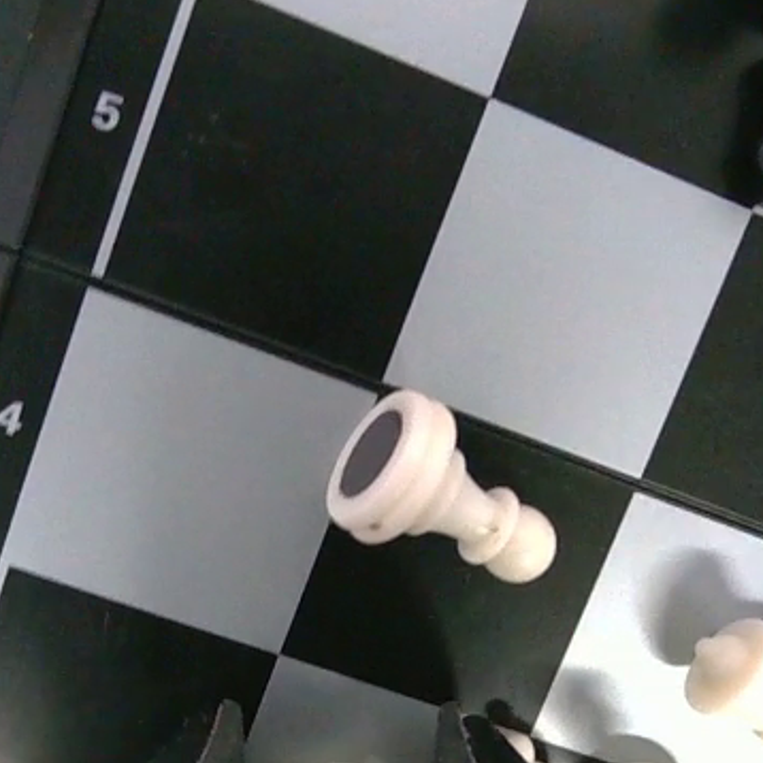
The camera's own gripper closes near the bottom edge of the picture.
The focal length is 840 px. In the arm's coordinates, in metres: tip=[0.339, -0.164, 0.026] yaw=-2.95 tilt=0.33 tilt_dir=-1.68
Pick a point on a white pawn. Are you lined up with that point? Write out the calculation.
White pawn: pixel (399, 480)
Where the gripper would land: (343, 758)
Offset right in the image ≈ 0.005 m
Offset up in the image ≈ 0.034 m
Image right, in the arm's axes = (cos(yaw), sin(yaw)) = (cos(-2.95), sin(-2.95)) = (-0.982, -0.190)
Image up, in the arm's axes = (-sin(yaw), cos(yaw)) = (0.190, -0.982)
Move = offset right · image right + offset up · image up = 0.005 · (-0.982, -0.190) + 0.034 · (0.190, -0.982) = (0.002, -0.034) m
Goal = tip + move = (0.339, -0.164) + (0.002, -0.034) = (0.341, -0.198) m
Distance to move = √(0.002² + (-0.034)²) = 0.034 m
Lined up (within 0.02 m)? 0.034 ≥ 0.02, so no
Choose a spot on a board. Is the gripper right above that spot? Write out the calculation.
Board: pixel (455, 175)
Where the gripper would land: (343, 758)
Offset right in the image ≈ 0.011 m
Offset up in the image ≈ 0.064 m
Image right, in the arm's axes = (cos(yaw), sin(yaw)) = (cos(-2.95), sin(-2.95)) = (-0.982, -0.190)
Image up, in the arm's axes = (-sin(yaw), cos(yaw)) = (0.190, -0.982)
Move = offset right · image right + offset up · image up = 0.011 · (-0.982, -0.190) + 0.064 · (0.190, -0.982) = (0.001, -0.065) m
Goal = tip + move = (0.339, -0.164) + (0.001, -0.065) = (0.340, -0.229) m
Distance to move = √(0.001² + (-0.065)²) = 0.065 m
Lined up (within 0.02 m)? 0.065 ≥ 0.02, so no
